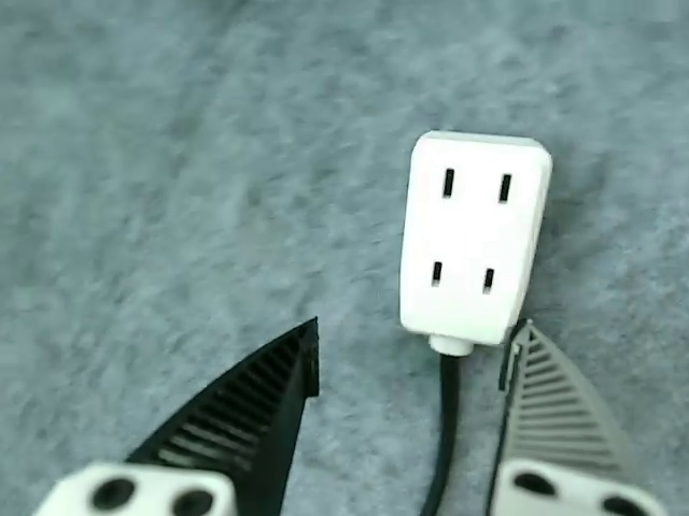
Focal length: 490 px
Input: How much further from the lens than the white outlet socket near (474, 232) is the spot at (124, 447)?
Output: I'd say 5.5 centimetres.
Input: What's the camera depth reading for the spot at (384, 180)?
Output: Maybe 12.8 centimetres.
Input: I'd like the distance from the camera to the spot at (634, 331).
Output: 13.3 centimetres or so.
Input: Estimate the true distance between the white outlet socket near (474, 232) and the spot at (384, 180).
Output: Straight line: 2.7 centimetres.
Input: Would you say the spot at (282, 186) or the spot at (390, 482) is farther from the camera?
Output: That would be the spot at (390, 482).
Input: From this vantage point, how far off is the spot at (73, 68)?
Output: That's 13.2 centimetres.
Input: Work out how far the spot at (223, 30) is from the camera's viewpoint.
Output: It's roughly 12.2 centimetres from the lens.
